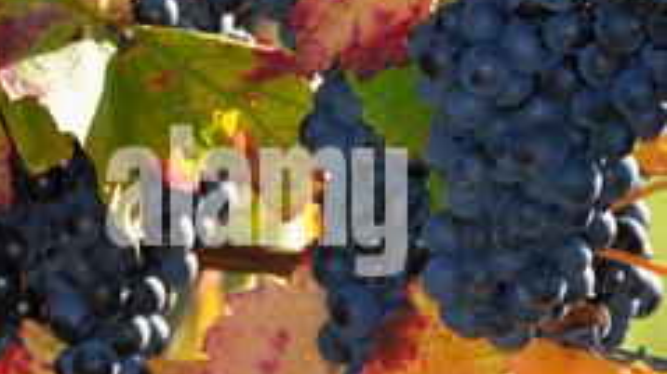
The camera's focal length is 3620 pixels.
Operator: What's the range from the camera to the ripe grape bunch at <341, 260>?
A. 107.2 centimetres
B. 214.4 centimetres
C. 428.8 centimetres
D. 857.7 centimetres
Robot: A. 107.2 centimetres
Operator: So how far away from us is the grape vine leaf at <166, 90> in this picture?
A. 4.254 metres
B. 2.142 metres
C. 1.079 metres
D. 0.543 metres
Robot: C. 1.079 metres
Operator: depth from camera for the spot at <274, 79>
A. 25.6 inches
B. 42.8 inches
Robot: B. 42.8 inches
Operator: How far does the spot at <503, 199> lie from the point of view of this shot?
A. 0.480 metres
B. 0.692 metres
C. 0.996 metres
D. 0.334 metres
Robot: C. 0.996 metres
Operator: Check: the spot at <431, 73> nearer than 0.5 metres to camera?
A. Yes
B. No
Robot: B. No
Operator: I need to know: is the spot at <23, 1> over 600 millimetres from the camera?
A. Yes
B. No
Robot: A. Yes
